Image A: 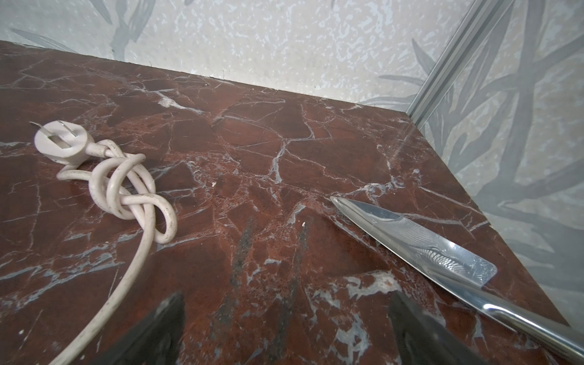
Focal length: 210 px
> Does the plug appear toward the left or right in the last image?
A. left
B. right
A. left
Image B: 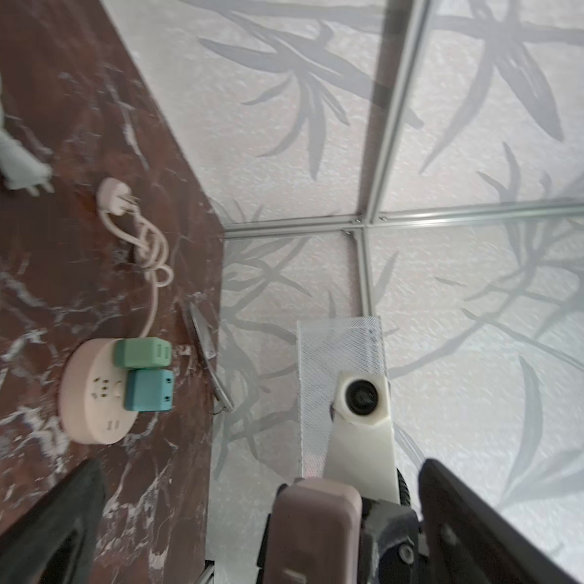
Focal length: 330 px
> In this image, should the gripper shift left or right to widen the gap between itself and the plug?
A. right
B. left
A. right
